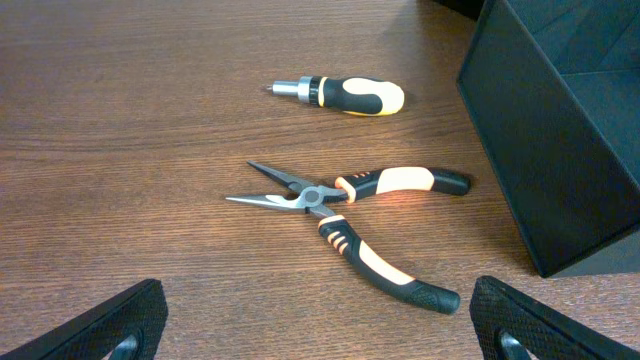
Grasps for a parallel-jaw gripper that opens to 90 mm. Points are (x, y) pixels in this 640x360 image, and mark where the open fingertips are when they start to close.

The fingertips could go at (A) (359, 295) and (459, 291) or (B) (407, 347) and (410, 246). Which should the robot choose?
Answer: B

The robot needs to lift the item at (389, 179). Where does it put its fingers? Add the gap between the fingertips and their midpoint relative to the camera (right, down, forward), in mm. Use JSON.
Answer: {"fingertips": [[337, 276], [386, 167]], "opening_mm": 89, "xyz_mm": [29, 24, 219]}

